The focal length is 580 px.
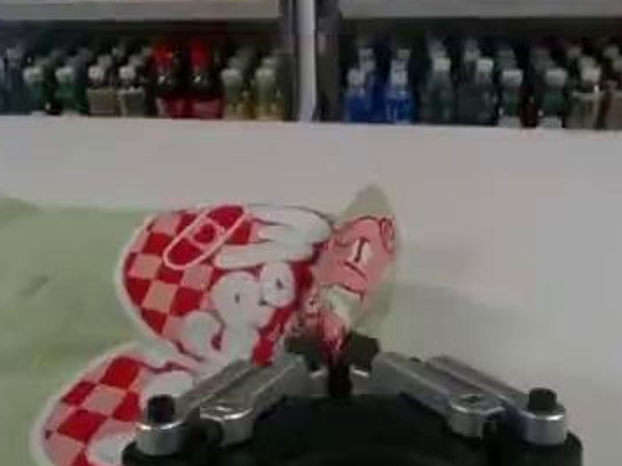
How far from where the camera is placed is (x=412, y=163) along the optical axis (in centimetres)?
38.2

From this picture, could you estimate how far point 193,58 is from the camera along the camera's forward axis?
1184mm

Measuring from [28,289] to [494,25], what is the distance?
3.921ft

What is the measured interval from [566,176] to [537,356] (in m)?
0.17

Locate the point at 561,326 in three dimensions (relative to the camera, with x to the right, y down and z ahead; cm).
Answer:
(11.0, 4.1, 25.4)

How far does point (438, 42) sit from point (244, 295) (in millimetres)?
1086

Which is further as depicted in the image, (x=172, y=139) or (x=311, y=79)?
(x=311, y=79)

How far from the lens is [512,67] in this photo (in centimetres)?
111.3

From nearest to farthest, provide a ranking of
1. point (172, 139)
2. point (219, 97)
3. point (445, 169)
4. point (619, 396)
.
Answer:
point (619, 396), point (445, 169), point (172, 139), point (219, 97)

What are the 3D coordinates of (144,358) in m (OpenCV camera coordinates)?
(-0.069, 0.052, 0.243)

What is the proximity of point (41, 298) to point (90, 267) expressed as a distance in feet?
0.09

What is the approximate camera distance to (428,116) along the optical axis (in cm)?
114.4

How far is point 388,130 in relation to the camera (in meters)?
0.42

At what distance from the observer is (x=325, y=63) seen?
107.1 centimetres

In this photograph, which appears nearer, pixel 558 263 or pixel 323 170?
pixel 558 263

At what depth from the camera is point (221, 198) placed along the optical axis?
0.35m

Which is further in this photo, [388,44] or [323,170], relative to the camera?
[388,44]

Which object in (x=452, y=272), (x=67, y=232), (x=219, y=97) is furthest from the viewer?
(x=219, y=97)

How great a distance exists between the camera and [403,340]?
0.25 m

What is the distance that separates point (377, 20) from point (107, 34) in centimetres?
64.2

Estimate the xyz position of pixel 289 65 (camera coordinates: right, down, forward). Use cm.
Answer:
(-3.8, -30.2, 104.7)

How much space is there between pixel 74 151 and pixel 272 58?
87.5cm

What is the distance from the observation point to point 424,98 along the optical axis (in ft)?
3.70
